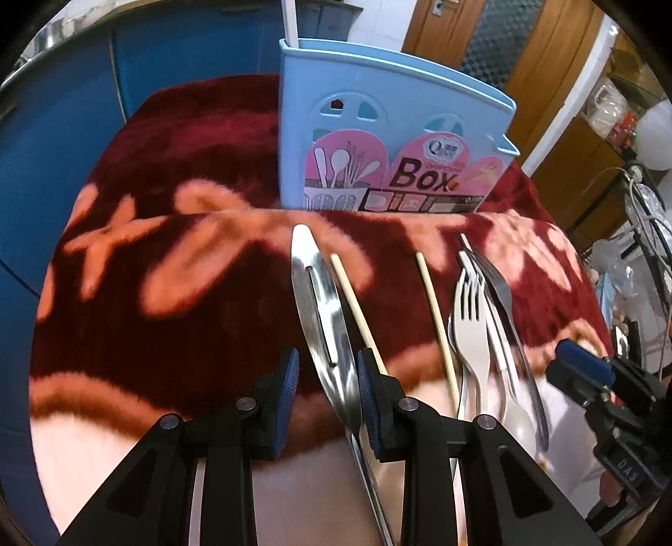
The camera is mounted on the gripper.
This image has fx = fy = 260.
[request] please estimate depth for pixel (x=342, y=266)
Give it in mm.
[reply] 150 millimetres
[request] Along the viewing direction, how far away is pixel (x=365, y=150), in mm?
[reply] 136 millimetres
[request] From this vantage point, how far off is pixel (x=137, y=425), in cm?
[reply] 9.1 centimetres
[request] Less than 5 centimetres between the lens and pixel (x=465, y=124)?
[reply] no
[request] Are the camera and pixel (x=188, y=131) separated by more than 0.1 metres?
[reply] yes
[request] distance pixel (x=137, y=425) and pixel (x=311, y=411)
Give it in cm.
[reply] 9.3 centimetres
